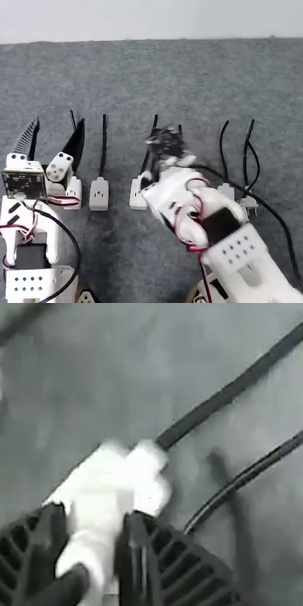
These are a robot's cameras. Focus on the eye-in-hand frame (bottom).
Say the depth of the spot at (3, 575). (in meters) That's 0.106 meters.
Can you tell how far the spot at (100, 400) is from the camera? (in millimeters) I'd say 247 millimeters.
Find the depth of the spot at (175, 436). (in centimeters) Its depth is about 24.1 centimeters.
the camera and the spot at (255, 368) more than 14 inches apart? No.
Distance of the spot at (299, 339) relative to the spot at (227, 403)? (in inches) It comes to 1.6 inches.
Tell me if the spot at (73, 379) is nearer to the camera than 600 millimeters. Yes.
